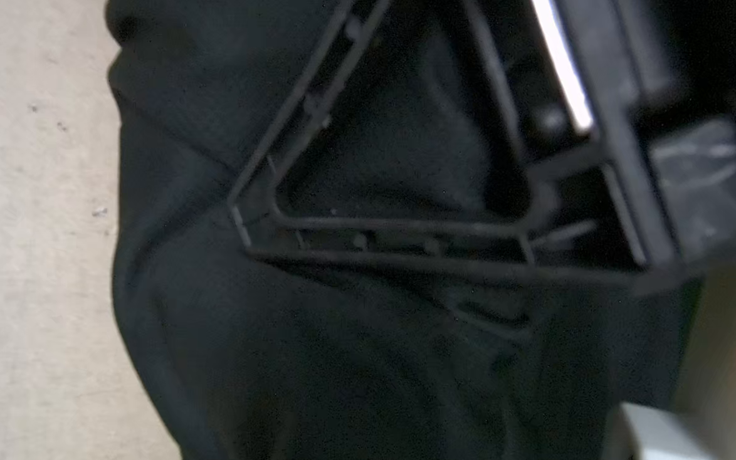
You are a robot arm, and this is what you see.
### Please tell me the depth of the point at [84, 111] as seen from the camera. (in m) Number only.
0.112

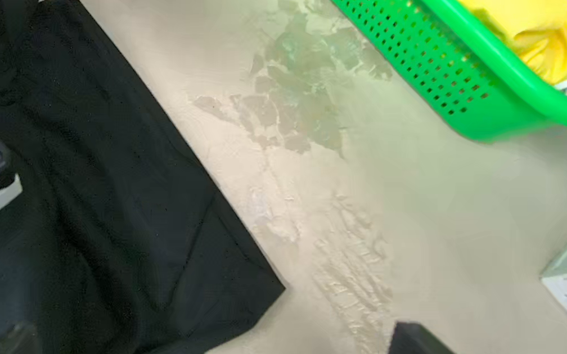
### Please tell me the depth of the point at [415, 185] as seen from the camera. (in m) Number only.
0.311

